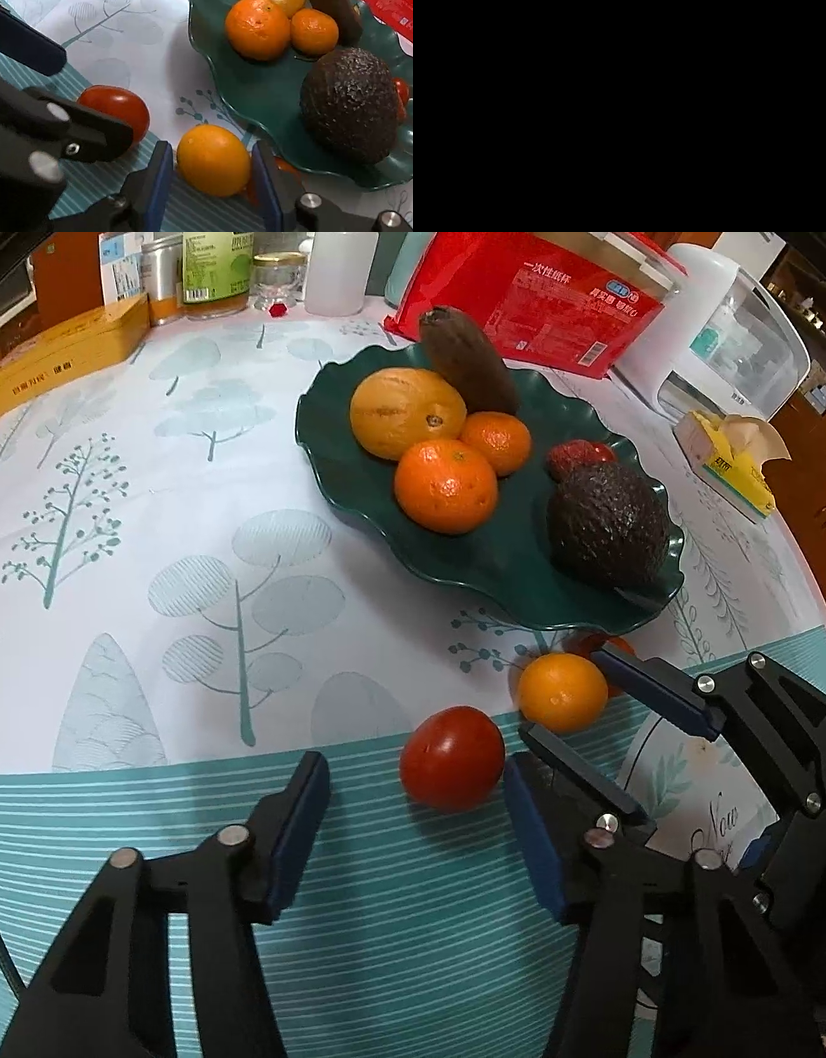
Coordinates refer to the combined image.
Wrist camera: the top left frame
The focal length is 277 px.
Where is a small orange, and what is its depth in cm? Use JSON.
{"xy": [213, 159], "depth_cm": 11.1}
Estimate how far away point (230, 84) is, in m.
0.154
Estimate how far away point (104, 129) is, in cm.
9.4
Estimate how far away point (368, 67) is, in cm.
13.7
